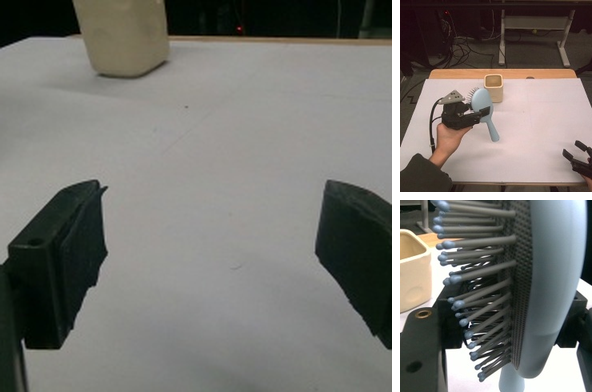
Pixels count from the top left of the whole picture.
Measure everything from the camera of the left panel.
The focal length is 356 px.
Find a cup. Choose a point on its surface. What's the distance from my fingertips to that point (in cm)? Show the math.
Where the fingertips would meet: at (210, 216), depth ≈ 11.2 cm
Cup: at (123, 38), depth ≈ 37.7 cm
Forward = object depth - fingertip depth = 37.7 - 11.2 = 26.5 cm
Right of the fingertips ≈ -7.2 cm
Down from the fingertips ≈ -17.4 cm
Straight-line distance = √(forward² + right² + down²) = √(26.5² + (-7.2)² + (-17.4)²) = 32.5 cm
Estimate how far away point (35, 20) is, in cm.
100.6
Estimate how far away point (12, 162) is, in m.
0.28
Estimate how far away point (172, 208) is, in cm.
21.1
